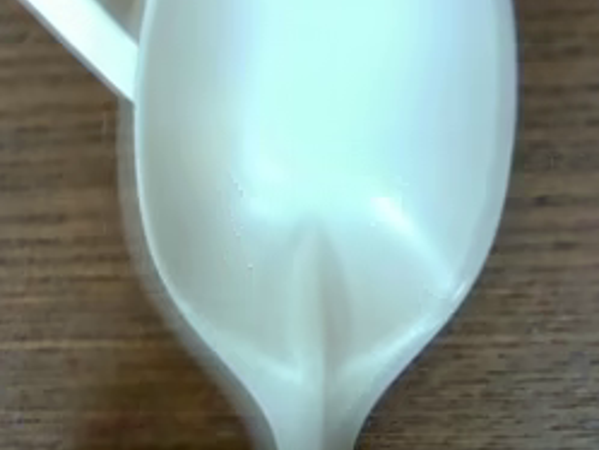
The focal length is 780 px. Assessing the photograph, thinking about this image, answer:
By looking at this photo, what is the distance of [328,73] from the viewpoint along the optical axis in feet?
0.25

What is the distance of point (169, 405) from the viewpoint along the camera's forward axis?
0.300ft

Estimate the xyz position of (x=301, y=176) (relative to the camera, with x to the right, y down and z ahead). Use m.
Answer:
(0.000, -0.005, 0.078)

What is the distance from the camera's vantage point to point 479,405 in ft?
0.30

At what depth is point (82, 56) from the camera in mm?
83

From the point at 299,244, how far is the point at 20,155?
0.03 metres

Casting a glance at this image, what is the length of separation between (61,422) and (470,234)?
52 millimetres

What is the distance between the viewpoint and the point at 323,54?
7.5 cm

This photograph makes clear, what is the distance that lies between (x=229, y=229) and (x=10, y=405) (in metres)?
0.04

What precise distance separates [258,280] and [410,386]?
0.03 m

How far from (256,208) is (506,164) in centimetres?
2.7

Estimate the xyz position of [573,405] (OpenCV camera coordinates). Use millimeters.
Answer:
(31, 21, 93)

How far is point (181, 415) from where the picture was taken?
0.301 ft

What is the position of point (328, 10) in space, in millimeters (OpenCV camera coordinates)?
(2, -20, 74)

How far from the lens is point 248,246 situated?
0.258ft

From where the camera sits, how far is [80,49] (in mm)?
82

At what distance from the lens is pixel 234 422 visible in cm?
9.2
